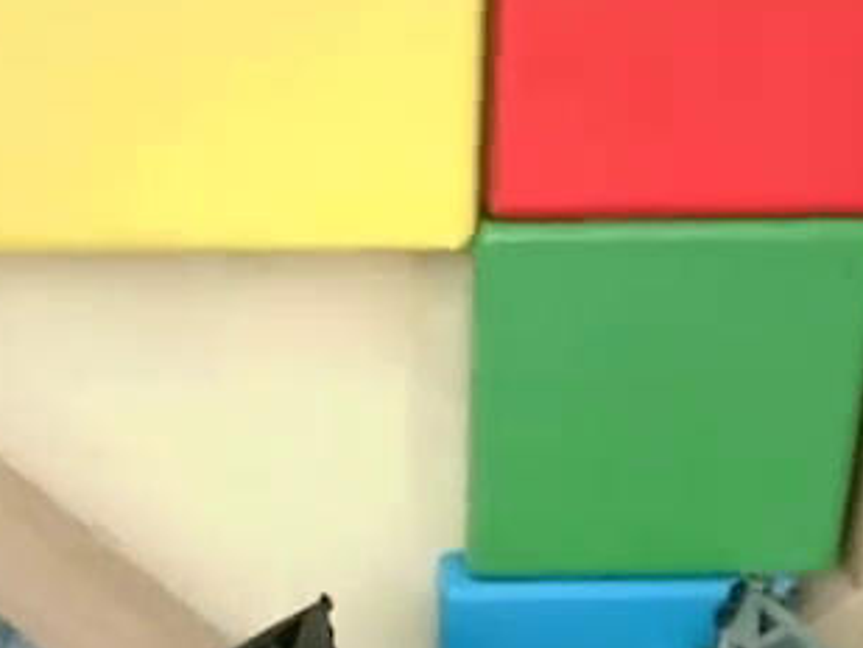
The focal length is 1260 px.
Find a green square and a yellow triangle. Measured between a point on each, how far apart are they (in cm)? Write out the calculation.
Green square: at (668, 367), depth ~ 11.1 cm
Yellow triangle: at (185, 18), depth ~ 9.8 cm
Offset across the image ~ 4.8 cm
Depth offset = 11.1 - 9.8 = 1.3 cm
Straight-line distance = sqrt(offset across the image**2 + depth offset**2) = sqrt(4.8**2 + 1.3**2) = 5.0 cm
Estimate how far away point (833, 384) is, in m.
0.111
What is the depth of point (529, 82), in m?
0.099
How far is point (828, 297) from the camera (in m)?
0.107
